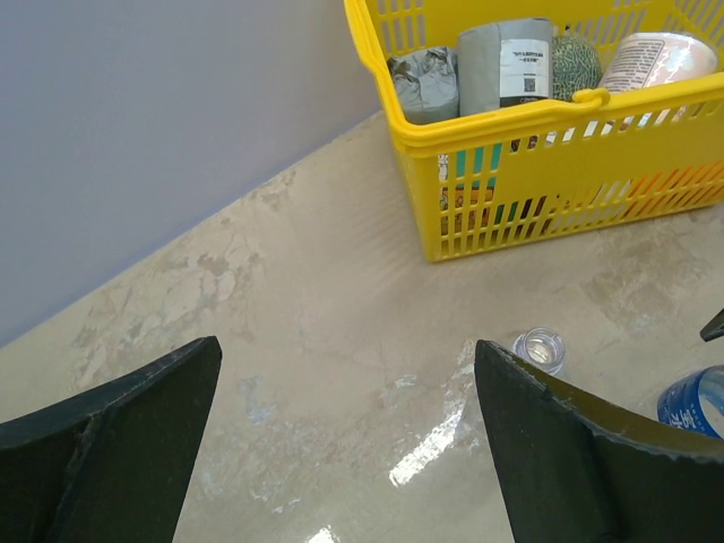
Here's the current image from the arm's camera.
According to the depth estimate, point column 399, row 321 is 0.512 m from the camera.
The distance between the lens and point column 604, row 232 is 0.543 m.
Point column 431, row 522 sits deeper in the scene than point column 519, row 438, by 0.303 m.
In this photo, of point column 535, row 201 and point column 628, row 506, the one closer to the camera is point column 628, row 506.
